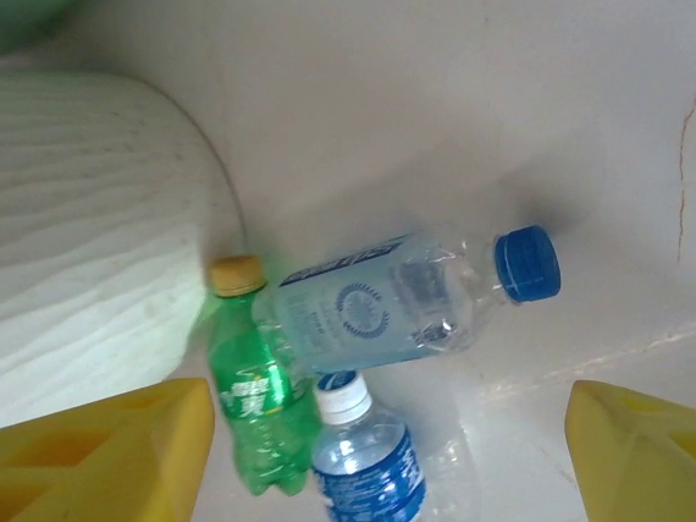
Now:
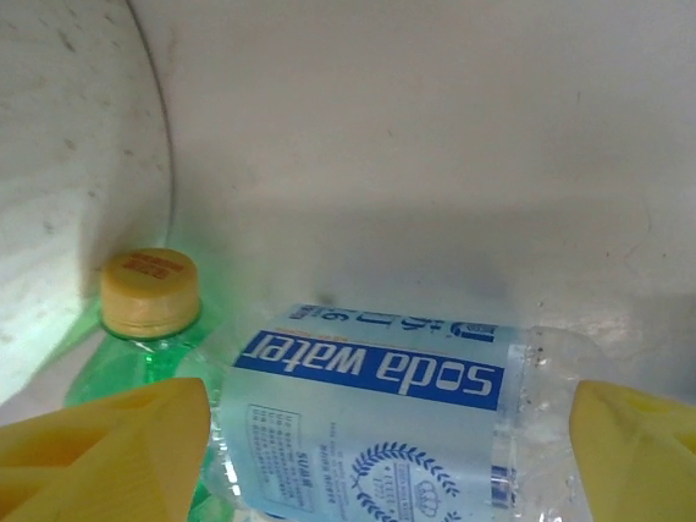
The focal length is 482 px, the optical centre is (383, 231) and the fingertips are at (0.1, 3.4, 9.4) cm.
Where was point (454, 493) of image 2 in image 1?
[380, 298]
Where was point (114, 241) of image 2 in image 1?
[216, 251]
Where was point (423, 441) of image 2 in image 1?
[361, 279]
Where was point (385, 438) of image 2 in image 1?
[345, 284]
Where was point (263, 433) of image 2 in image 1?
[295, 310]
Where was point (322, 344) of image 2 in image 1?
[320, 264]
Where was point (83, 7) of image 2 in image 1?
[182, 141]
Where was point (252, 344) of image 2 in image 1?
[288, 278]
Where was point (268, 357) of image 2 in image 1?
[294, 278]
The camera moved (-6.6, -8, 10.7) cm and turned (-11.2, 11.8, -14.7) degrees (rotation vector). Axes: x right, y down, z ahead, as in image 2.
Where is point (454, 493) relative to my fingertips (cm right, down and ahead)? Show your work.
Match in image 1: (380, 298)
Lens distortion: small
Corrected for the turn = (380, 298) rotated by (11.2, -11.8, 14.7) degrees = (275, 189)
Shift in y = 189 - 493 = -304 px
Pixels from centre = 189 - 231 = -42 px
Depth = (focal length * move down - pixels from centre * move ahead) / shift = (482 * (-8) - (-42) * 10.7) / (-304) = (-3856 - (-449.4)) / (-304) = -3406.6 / (-304) = 11.2 cm
Right of the camera = (x - centre x) * depth / focal length = (454 - 383) * 11.2 / 482 = 1.6 cm
Down from the camera = (y - centre y) * depth / focal length = (493 - 231) * 11.2 / 482 = 6.1 cm
From the fingertips = (right, down, depth) - fingertips = (1.6, 6.1, 11.2) - (0.1, 3.4, 9.4) = (1.5, 2.7, 1.8) cm
Between the fingers? no
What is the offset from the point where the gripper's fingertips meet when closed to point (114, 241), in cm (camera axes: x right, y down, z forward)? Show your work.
Match in image 1: (216, 251)
Lens distortion: small
Corrected for the turn = (216, 251) rotated by (11.2, -11.8, 14.7) degrees = (104, 91)
Shift in y = 91 - 241 = -150 px
Pixels from centre = 91 - 231 = -140 px
Depth = (focal length * move down - pixels from centre * move ahead) / shift = (482 * (-8) - (-140) * 10.7) / (-150) = (-3856 - (-1498)) / (-150) = -2358 / (-150) = 15.7 cm
Right of the camera = (x - centre x) * depth / focal length = (114 - 383) * 15.7 / 482 = -8.8 cm
Down from the camera = (y - centre y) * depth / focal length = (241 - 231) * 15.7 / 482 = 0.3 cm
From the fingertips = (right, down, depth) - fingertips = (-8.8, 0.3, 15.7) - (0.1, 3.4, 9.4) = (-8.9, -3.1, 6.3) cm
Between the fingers? no
